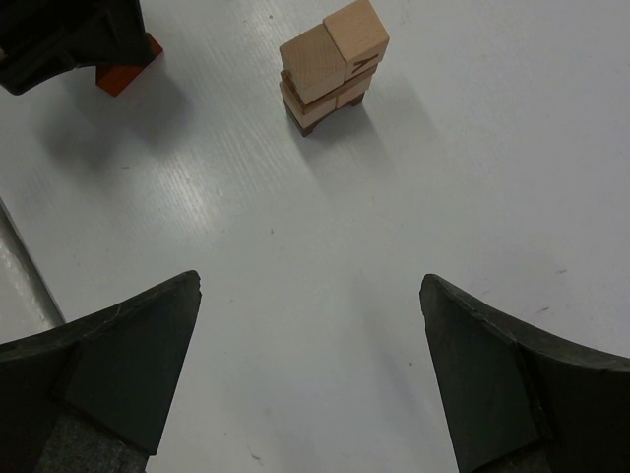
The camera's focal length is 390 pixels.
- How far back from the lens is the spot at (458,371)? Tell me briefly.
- Around 10.8 centimetres.
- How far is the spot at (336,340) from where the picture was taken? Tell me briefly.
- Roughly 33.0 centimetres.
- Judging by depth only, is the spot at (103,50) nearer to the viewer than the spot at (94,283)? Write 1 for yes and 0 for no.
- 1
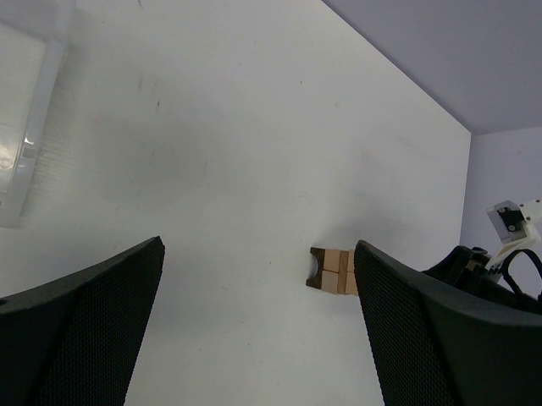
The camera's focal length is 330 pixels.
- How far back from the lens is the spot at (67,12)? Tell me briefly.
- Around 31.0 centimetres.
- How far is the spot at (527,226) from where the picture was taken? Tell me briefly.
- Roughly 30.7 centimetres.
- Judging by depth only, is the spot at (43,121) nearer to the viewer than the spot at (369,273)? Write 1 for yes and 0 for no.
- 0
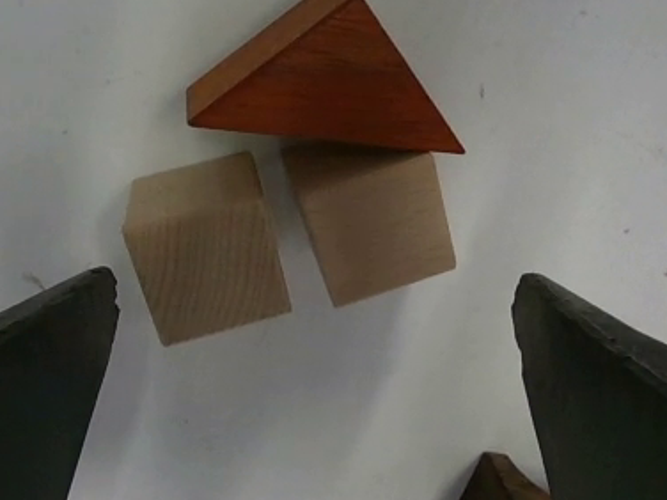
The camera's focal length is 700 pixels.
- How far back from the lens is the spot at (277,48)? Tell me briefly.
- Around 13.3 centimetres.
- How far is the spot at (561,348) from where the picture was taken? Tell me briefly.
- Roughly 11.9 centimetres.
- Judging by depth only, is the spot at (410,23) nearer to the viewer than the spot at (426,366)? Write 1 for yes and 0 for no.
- 1
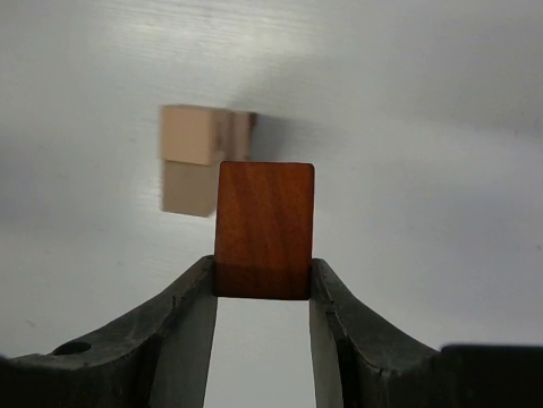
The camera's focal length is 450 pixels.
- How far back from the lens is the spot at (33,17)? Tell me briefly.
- Around 36.0 centimetres.
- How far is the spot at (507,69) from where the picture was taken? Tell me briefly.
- Roughly 29.6 centimetres.
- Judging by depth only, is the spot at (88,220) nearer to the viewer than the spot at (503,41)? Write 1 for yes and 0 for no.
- 0
